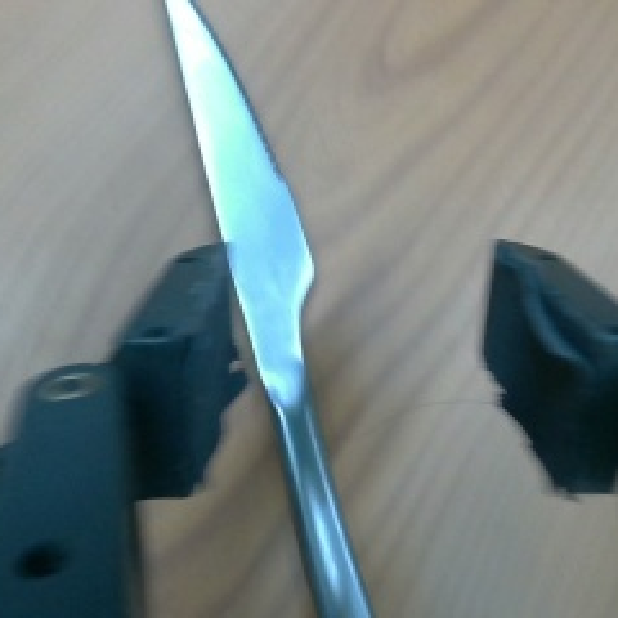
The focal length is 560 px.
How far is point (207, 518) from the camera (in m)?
0.133
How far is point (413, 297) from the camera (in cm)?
15.1
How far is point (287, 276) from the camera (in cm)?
14.6
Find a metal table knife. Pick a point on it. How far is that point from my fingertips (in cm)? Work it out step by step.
Where the fingertips would meet: pixel (372, 341), depth ~ 11.2 cm
Metal table knife: pixel (251, 194), depth ~ 15.1 cm
Forward = object depth - fingertip depth = 15.1 - 11.2 = 3.9 cm
Right of the fingertips ~ -2.9 cm
Down from the fingertips ~ -3.7 cm
Straight-line distance = sqrt(forward**2 + right**2 + down**2) = sqrt(3.9**2 + (-2.9)**2 + (-3.7)**2) = 6.1 cm
